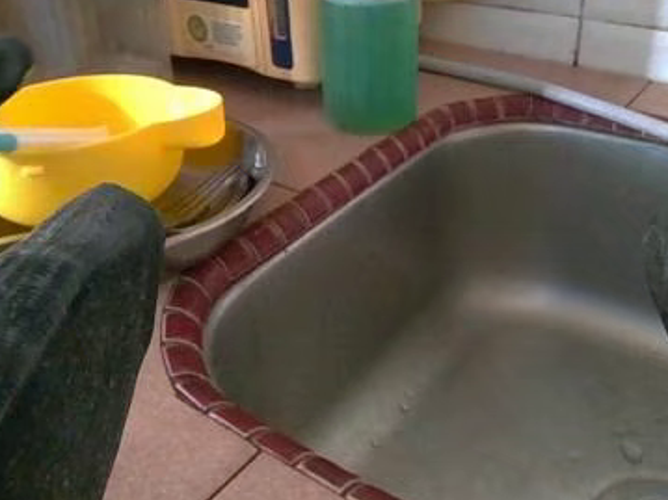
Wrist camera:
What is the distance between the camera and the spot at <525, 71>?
20.5 inches.
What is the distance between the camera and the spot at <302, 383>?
15.9 inches.
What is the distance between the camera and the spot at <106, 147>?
12.3 inches.
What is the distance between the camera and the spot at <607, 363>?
19.1 inches.
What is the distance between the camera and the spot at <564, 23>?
20.4 inches.
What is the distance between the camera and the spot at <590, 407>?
18.1 inches.
